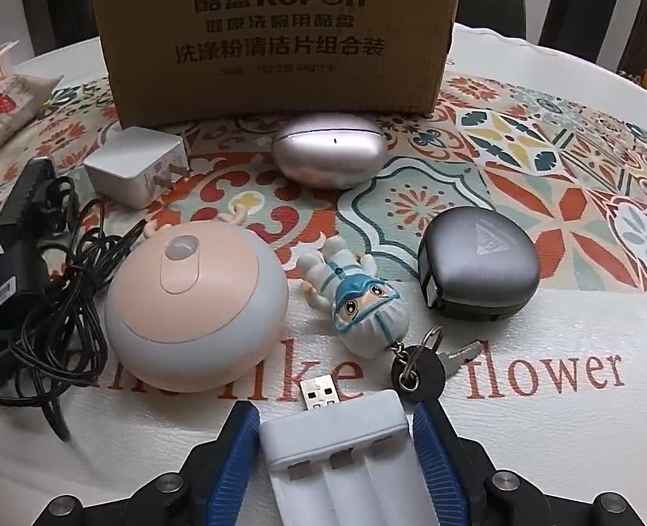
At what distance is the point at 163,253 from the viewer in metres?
0.13

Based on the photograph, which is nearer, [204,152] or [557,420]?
[557,420]

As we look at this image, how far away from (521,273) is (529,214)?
0.272 ft

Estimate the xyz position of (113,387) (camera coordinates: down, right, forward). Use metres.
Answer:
(0.045, -0.082, 0.126)

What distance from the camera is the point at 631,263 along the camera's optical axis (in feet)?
0.59

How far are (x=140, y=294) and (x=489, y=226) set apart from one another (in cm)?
13.7

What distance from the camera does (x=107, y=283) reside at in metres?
0.15

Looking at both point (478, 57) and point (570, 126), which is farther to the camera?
point (478, 57)

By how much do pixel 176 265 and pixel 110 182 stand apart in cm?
10.4

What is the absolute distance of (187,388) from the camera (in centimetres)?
11.4

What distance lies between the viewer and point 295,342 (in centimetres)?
14.2

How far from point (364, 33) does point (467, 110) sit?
12.1cm

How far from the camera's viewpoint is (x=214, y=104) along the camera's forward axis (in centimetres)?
23.7

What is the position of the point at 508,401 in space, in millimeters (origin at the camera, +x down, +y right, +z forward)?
(51, 71, 127)

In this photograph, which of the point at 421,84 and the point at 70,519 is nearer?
the point at 70,519

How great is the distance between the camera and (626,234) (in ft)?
0.65

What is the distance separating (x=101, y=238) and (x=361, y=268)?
125mm

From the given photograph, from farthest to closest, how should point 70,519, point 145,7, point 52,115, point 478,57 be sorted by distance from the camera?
point 478,57 → point 52,115 → point 145,7 → point 70,519

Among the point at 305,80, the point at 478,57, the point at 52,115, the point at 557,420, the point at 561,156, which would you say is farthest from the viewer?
the point at 478,57

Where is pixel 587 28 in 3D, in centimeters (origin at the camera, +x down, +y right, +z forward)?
(-191.4, 198.1, 201.2)

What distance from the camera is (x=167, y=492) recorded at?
0.212ft

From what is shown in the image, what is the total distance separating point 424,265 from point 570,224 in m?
0.12

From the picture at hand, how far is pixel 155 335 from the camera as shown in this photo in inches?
4.33
